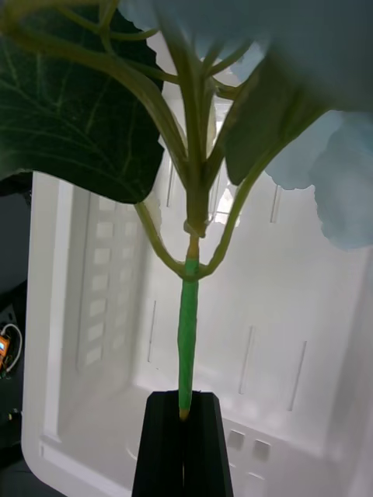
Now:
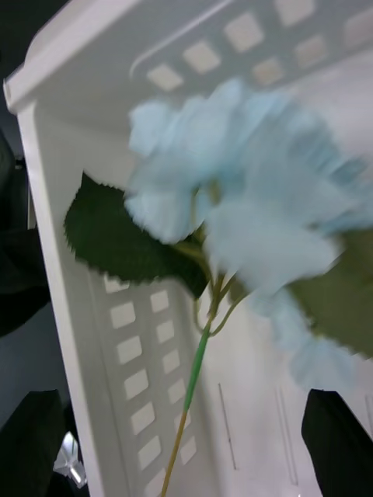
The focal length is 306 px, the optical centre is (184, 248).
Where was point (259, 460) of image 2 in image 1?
[168, 357]
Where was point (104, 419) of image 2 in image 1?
[74, 298]
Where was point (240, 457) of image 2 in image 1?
[154, 353]
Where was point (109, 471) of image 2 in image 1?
[68, 334]
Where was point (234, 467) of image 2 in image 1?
[147, 360]
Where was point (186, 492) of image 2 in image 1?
[110, 367]
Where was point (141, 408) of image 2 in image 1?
[98, 299]
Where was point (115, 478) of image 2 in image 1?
[70, 340]
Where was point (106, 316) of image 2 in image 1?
[94, 226]
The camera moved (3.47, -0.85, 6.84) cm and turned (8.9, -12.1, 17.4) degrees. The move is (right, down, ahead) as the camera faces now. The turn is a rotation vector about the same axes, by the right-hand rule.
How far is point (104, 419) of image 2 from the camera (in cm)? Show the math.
Match in image 1: (74, 298)
Lens distortion: small
Without the rotation = (74, 298) rotated by (-8.9, 12.1, -17.4) degrees = (165, 366)
Disparity in x = 165 - 104 = 61 px
Pixels from centre = 165 - 184 = -19 px
Depth = (focal length * move right - pixels from centre * move ahead) / disparity = (306 * 3.47 - (-19) * 6.84) / 61 = (1061.82 - (-129.96)) / 61 = 1191.78 / 61 = 19.5 cm
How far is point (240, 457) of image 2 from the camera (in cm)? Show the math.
Match in image 1: (154, 353)
Lens distortion: small
Without the rotation = (154, 353) rotated by (-8.9, 12.1, -17.4) degrees = (261, 405)
Disparity in y = 405 - 457 = -52 px
Pixels from centre = 405 - 248 = 157 px
Depth = (focal length * move down - pixels from centre * move ahead) / disparity = (306 * (-0.85) - 157 * 6.84) / (-52) = (-260.1 - 1073.88) / (-52) = -1333.98 / (-52) = 25.7 cm
